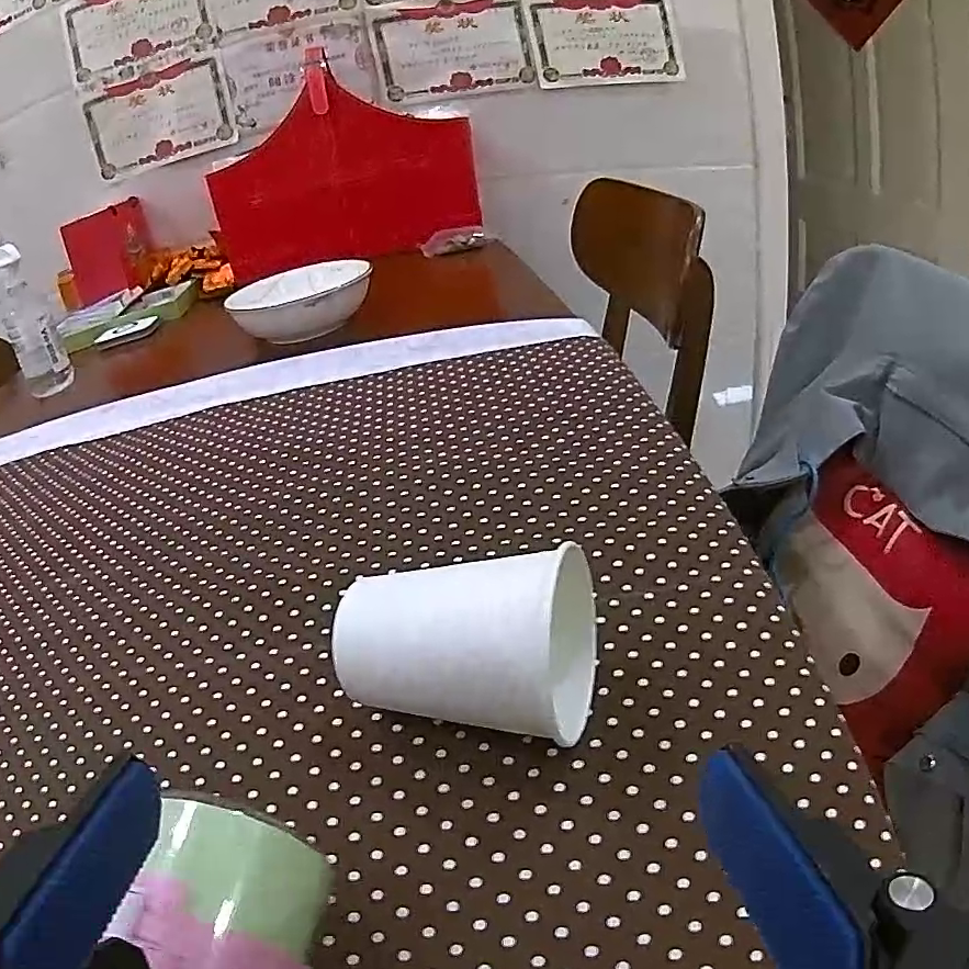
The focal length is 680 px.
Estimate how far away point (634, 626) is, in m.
0.292
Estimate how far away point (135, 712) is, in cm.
30.2
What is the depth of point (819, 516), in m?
0.503
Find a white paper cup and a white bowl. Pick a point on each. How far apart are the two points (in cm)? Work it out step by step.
White paper cup: at (482, 642), depth ≈ 22.4 cm
White bowl: at (300, 305), depth ≈ 64.8 cm
Gap in the image plane ≈ 32.6 cm
Depth gap = 64.8 − 22.4 = 42.4 cm
Total distance = √(gap in the image plane² + depth gap²) = √(32.6² + 42.4²) = 53.5 cm
